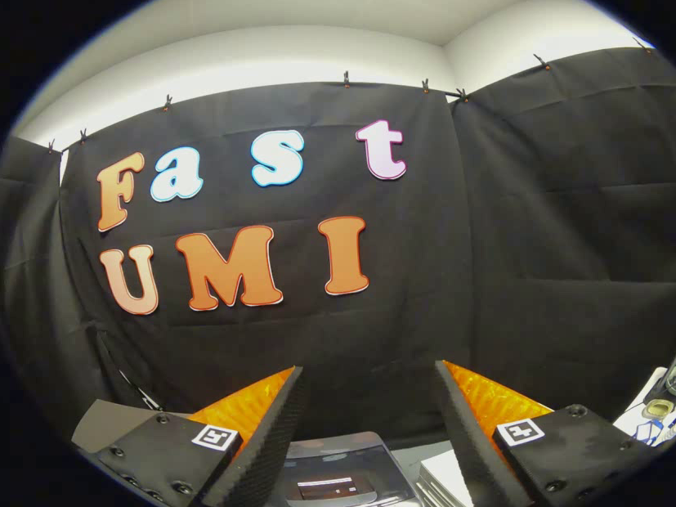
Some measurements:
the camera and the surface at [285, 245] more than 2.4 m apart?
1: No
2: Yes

1: No

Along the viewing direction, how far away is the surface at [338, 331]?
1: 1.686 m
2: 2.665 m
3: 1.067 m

3: 1.067 m

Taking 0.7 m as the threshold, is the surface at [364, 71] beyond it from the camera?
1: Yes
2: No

1: Yes

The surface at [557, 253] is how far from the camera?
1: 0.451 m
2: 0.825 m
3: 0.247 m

2: 0.825 m

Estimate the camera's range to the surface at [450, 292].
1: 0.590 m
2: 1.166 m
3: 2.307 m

2: 1.166 m

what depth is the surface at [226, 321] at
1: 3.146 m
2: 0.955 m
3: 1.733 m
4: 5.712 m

2: 0.955 m

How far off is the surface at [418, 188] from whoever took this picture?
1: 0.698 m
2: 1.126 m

2: 1.126 m

